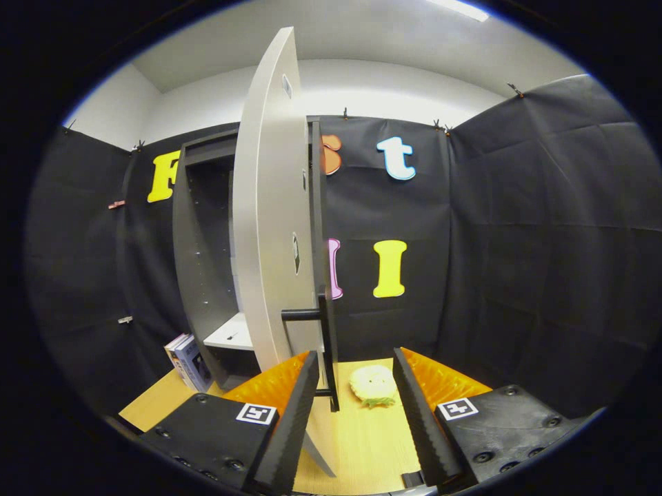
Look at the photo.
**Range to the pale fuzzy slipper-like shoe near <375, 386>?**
22 in.

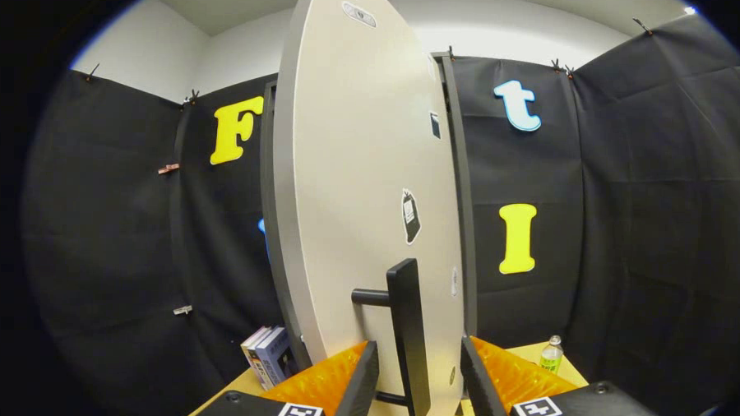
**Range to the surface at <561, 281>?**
35 in.

